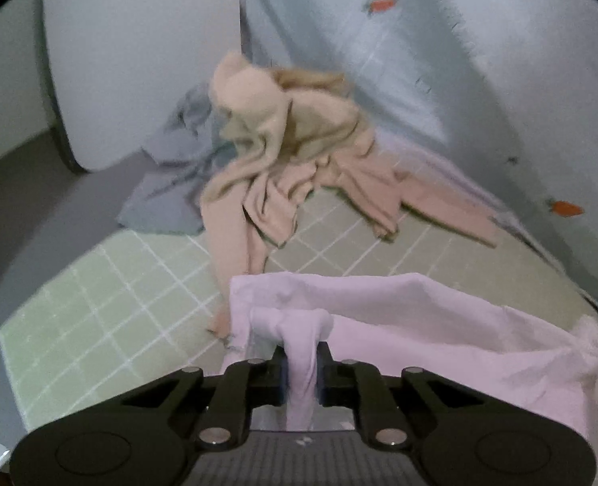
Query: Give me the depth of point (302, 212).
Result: about 39.1 centimetres
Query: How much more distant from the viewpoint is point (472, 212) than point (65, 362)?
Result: about 23.8 centimetres
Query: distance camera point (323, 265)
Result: about 33.2 centimetres
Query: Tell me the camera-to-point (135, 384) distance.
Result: about 21.4 centimetres
